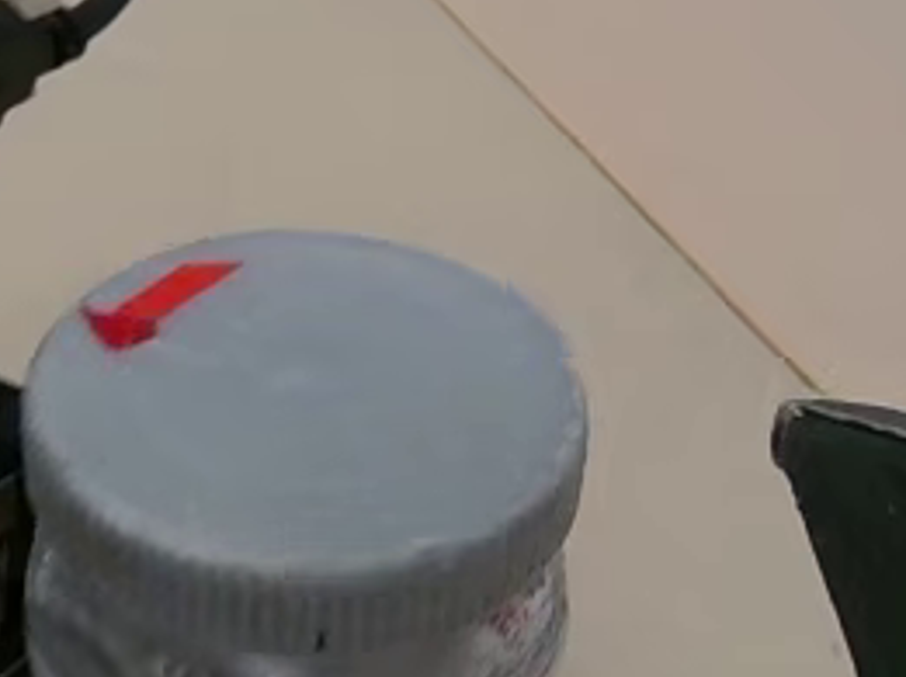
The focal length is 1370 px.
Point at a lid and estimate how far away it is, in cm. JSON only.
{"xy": [303, 418], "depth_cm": 11.6}
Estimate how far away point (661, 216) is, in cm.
48.2
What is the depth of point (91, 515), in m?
0.11
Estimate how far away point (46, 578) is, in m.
0.12
